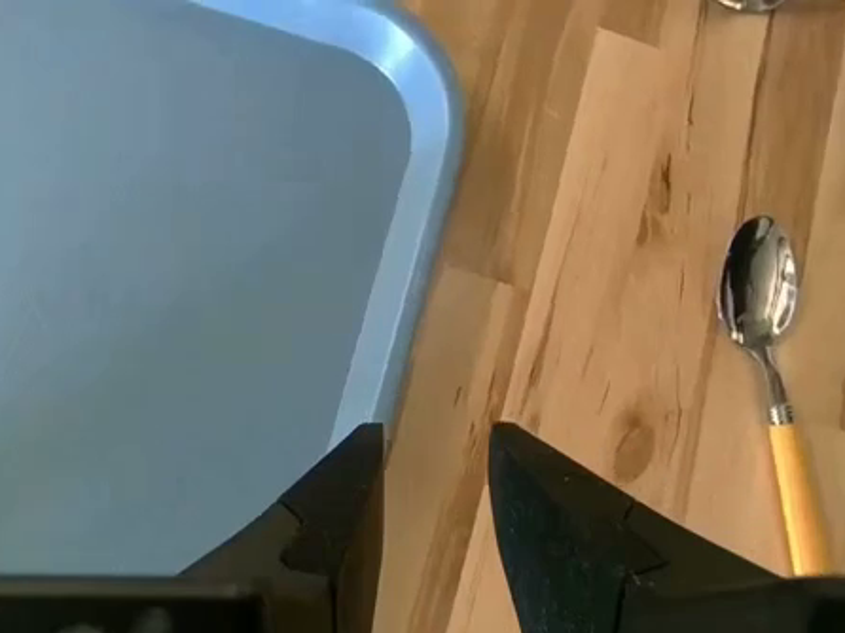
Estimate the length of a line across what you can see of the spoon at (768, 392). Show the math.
Physical span: about 14.2 cm
Endpoints: (749, 219), (783, 519)
Span in the image = sqrt((783 - 749)^2 + (519 - 219)^2) = 302 px
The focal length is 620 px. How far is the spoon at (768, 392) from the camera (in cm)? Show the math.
Depth = focal length * physical span / span in the image = 620 * 14.2 / 302 = 29.2 cm
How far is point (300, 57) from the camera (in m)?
0.290
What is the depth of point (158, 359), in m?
0.266
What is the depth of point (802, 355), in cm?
30.2
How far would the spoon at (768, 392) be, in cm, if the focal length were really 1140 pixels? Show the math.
Depth = focal length * physical span / span in the image = 1140 * 14.2 / 302 = 53.6 cm
